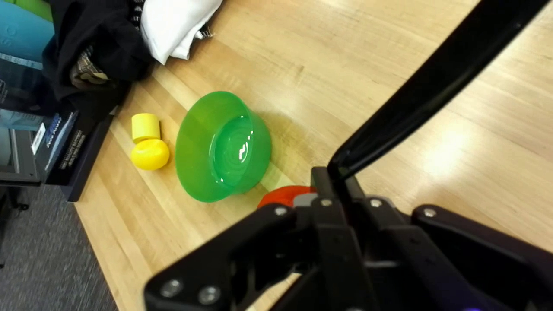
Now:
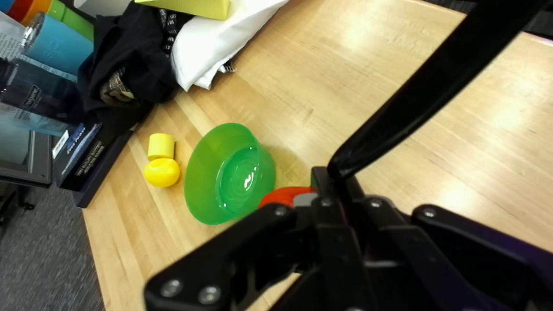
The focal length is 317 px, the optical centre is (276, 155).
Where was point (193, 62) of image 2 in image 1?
[166, 31]
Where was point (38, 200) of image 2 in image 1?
[31, 199]
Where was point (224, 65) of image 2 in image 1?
[201, 30]
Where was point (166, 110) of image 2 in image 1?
[145, 88]
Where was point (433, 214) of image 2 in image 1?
on the gripper
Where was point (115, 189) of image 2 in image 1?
[104, 178]
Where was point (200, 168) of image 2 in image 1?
[190, 145]
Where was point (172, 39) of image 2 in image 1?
[139, 9]
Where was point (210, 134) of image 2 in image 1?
[195, 107]
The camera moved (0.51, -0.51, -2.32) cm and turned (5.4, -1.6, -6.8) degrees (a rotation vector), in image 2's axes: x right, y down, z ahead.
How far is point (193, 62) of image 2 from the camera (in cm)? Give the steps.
In image 1: (166, 31)
Lens distortion: small
With the camera's turn undone = (166, 31) rotated by (-5.4, 1.6, 6.8) degrees = (192, 54)
Disparity in y = 54 - 62 = -8 px, too small to triangulate
Depth ≈ 48.5 cm
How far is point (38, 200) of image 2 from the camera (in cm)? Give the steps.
In image 1: (31, 199)
Lens distortion: small
With the camera's turn undone = (31, 199) rotated by (-5.4, 1.6, 6.8) degrees = (37, 200)
Disparity in x = 37 - 38 = -1 px, too small to triangulate
Depth ≈ 346.8 cm
